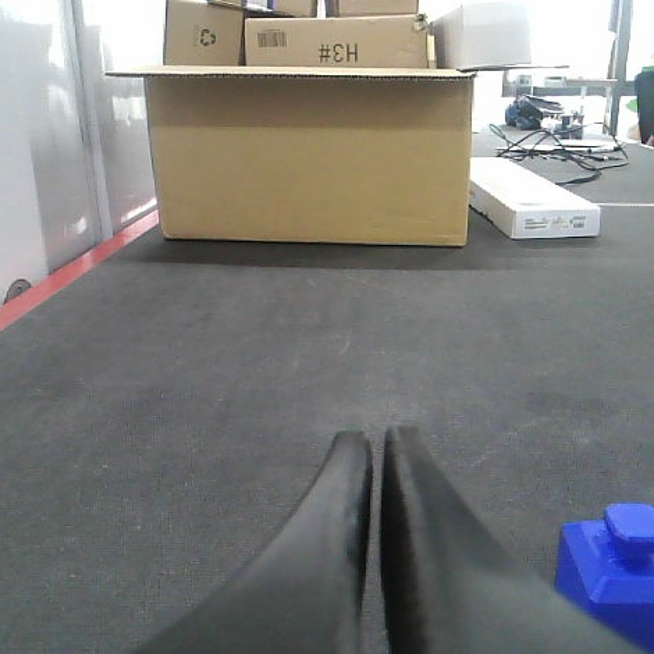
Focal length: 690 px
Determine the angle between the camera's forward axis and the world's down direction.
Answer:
69°.
